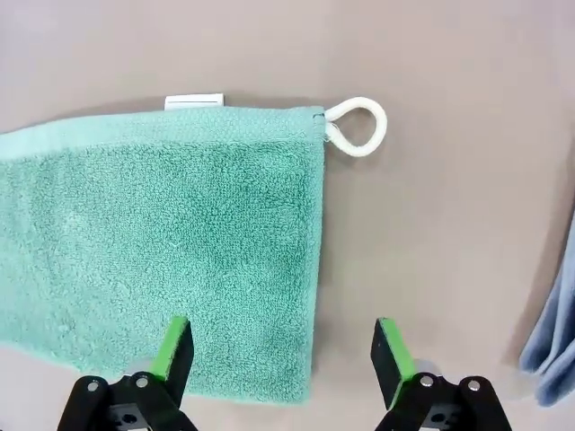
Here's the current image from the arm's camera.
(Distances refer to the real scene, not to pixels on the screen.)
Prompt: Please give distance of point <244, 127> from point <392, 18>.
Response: Just about 3.6 in.

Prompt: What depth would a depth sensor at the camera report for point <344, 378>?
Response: Somewhere near 7.8 in.

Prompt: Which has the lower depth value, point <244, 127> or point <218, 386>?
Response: Pretty sure it's point <244, 127>.

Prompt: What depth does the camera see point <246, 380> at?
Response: The depth is 7.5 in.

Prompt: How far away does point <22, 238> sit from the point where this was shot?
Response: Its depth is about 7.1 in.

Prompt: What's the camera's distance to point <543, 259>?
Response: Depth: 6.5 in.

